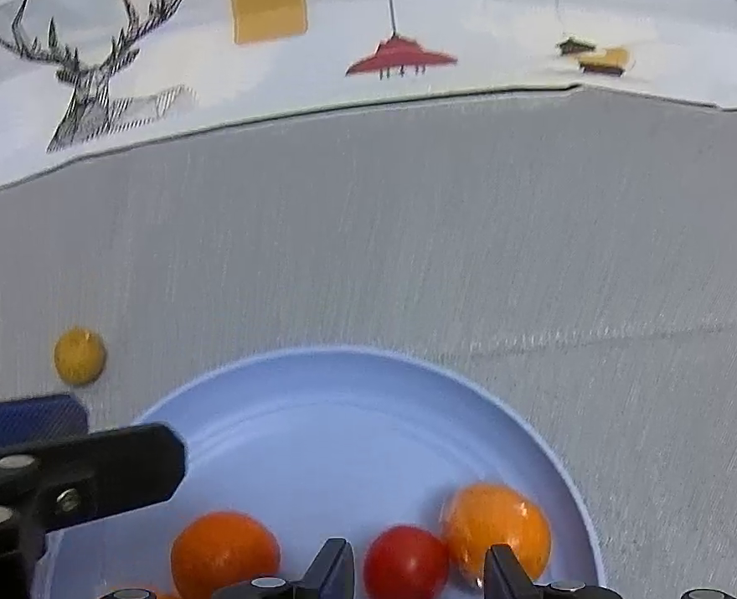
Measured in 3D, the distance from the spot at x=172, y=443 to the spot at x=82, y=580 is 12.4 cm.
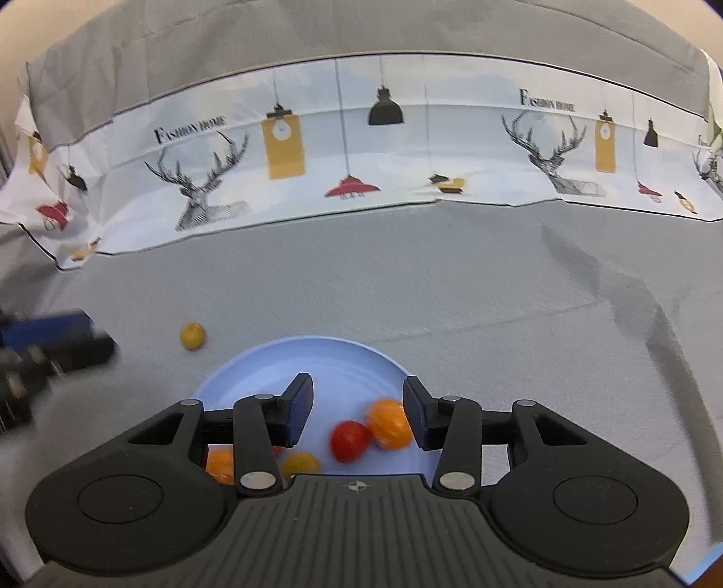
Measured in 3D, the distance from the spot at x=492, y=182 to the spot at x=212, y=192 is 45.9 cm.
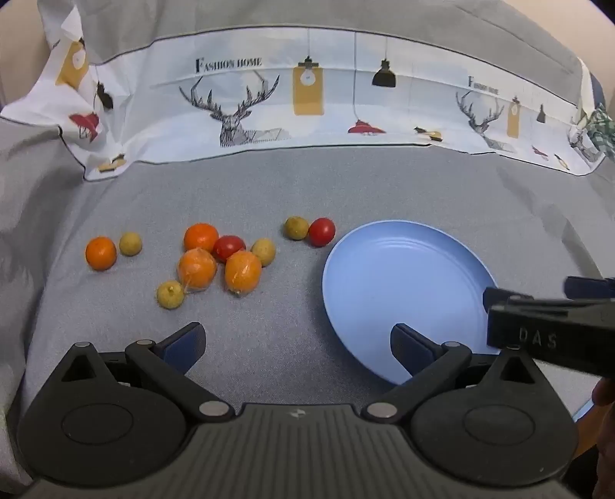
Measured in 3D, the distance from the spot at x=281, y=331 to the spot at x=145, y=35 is 56.5 cm.
